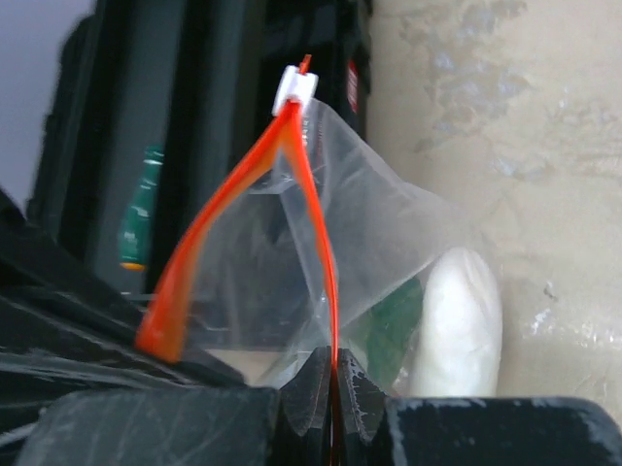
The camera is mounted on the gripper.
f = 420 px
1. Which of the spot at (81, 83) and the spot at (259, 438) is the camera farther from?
The spot at (81, 83), I'd say.
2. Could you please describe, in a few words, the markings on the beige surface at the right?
Irregular, worn-looking greyish patches
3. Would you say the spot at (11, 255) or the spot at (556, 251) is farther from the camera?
The spot at (556, 251), by depth.
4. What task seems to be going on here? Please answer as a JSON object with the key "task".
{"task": "handling a clear plastic slider bag with an orange seal, perhaps to open or close it"}
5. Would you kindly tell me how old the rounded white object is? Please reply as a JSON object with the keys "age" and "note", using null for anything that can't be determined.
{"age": null, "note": "I'm sorry, but the age of the white object can't be told from the photo."}
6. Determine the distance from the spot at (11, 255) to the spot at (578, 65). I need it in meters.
About 0.415 m.
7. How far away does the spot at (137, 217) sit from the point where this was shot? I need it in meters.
0.281 m from the camera.
